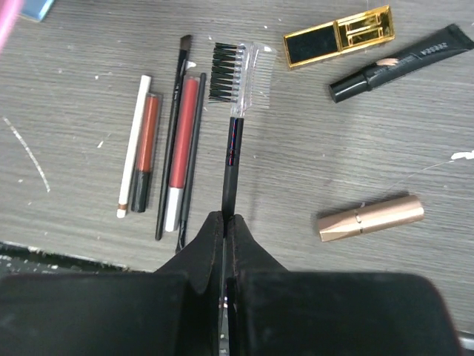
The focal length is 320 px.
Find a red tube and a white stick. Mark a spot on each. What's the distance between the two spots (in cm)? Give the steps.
Red tube: pixel (189, 87), depth ≈ 25.9 cm
White stick: pixel (144, 87), depth ≈ 26.8 cm
Gap in the image plane ≈ 4.0 cm
Depth gap = 26.8 − 25.9 = 0.9 cm
Straight-line distance = √(gap in the image plane² + depth gap²) = √(4.0² + 0.9²) = 4.1 cm
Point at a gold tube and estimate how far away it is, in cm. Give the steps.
Pixel: (399, 211)
Opposite edges: (319, 231), (422, 206)
Span in pixels = √((422 − 319)² + (231 − 206)²) = 106 px
Real span ≈ 8.2 cm
Depth = focal length × real span ÷ span in pixels = 320 × 8.2 ÷ 106 = 24.8 cm
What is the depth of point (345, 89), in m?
0.234
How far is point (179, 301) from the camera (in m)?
0.039
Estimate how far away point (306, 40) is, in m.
0.227
